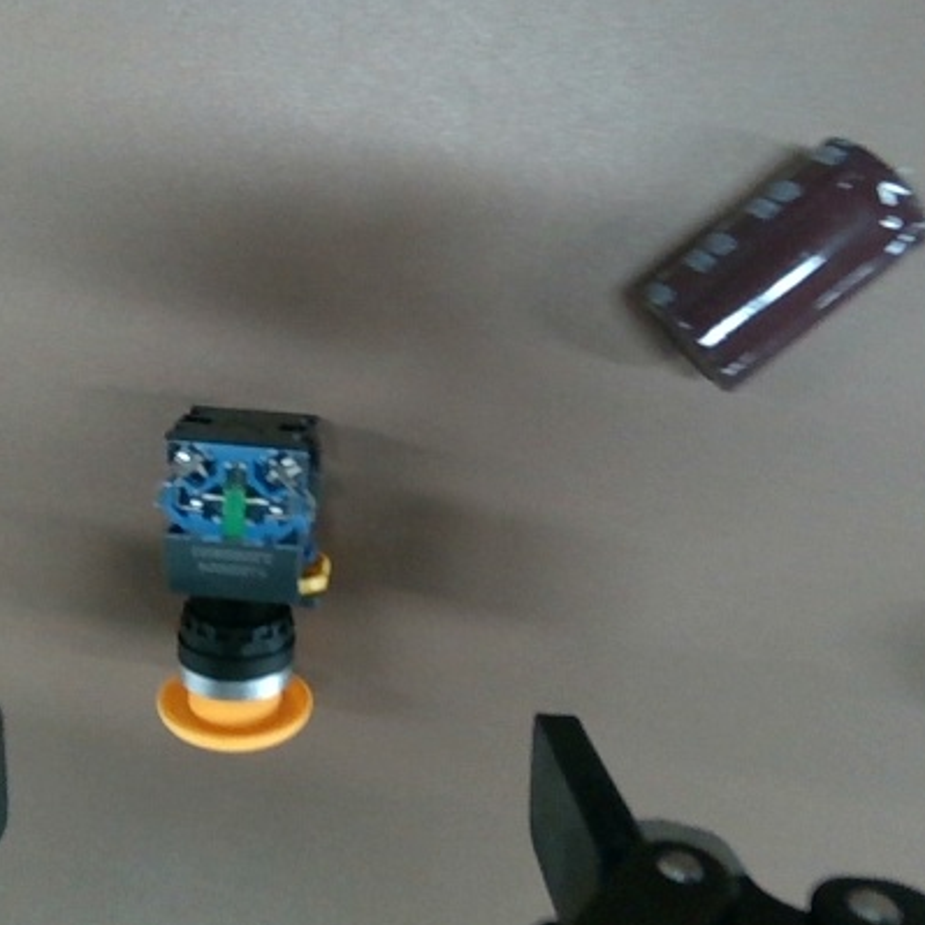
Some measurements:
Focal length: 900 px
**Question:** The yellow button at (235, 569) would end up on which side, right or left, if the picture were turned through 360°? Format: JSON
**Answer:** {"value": "left"}

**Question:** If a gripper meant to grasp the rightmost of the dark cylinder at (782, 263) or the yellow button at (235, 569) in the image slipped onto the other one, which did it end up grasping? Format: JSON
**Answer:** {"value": "the yellow button"}

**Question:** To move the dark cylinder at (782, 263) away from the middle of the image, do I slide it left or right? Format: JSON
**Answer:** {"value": "right"}

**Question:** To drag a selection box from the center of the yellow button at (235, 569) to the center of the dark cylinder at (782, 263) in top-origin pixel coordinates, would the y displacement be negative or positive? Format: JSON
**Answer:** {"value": "negative"}

